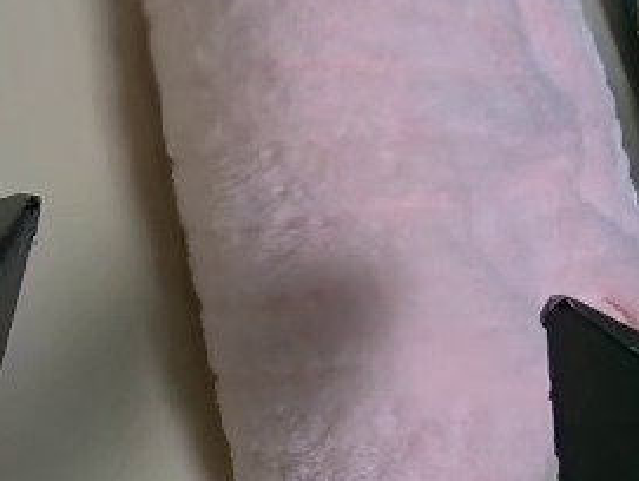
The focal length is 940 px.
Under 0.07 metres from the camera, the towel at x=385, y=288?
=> no
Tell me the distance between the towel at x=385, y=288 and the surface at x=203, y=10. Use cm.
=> 5.9 centimetres
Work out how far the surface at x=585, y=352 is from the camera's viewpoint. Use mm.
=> 117 millimetres
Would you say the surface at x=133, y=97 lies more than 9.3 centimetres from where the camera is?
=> yes
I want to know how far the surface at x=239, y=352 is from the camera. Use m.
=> 0.166 metres
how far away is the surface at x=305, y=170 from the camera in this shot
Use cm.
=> 16.5 centimetres
